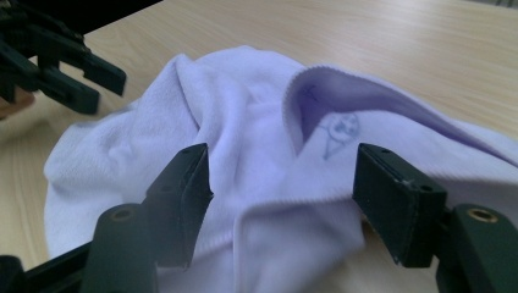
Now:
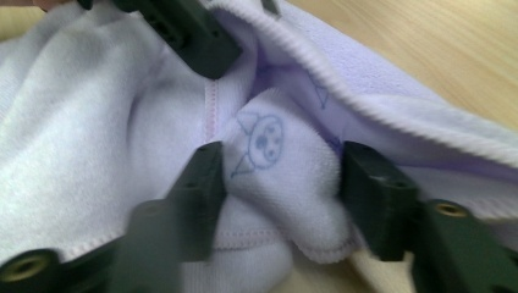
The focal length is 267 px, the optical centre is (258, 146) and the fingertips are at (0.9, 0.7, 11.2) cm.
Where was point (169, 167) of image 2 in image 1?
[55, 251]
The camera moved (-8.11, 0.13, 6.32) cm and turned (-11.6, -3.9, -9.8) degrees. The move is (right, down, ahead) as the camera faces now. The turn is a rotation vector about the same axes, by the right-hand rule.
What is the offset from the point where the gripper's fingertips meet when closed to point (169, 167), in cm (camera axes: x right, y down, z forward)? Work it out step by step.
In image 1: (55, 251)
Lens distortion: small
Corrected for the turn = (55, 251) rotated by (11.6, 3.9, 9.8) degrees = (81, 159)
Shift in x = 81 − 169 = -88 px
Pixels from centre = 81 − 258 = -177 px
Depth = (focal length × move right − pixels from centre × move ahead) ÷ shift = (267 × (-8.11) − (-177) × 6.32) ÷ (-88) = (-2165.37 − (-1118.64)) ÷ (-88) = -1046.73 ÷ (-88) = 11.9 cm
Right of the camera = (x − centre x) × depth ÷ focal length = (169 − 258) × 11.9 ÷ 267 = -4.0 cm
Down from the camera = (y − centre y) × depth ÷ focal length = (167 − 146) × 11.9 ÷ 267 = 0.9 cm
From the fingertips = (right, down, depth) − fingertips = (-4.0, 0.9, 11.9) − (0.9, 0.7, 11.2) = (-4.9, 0.2, 0.7) cm
Between the fingers? maybe
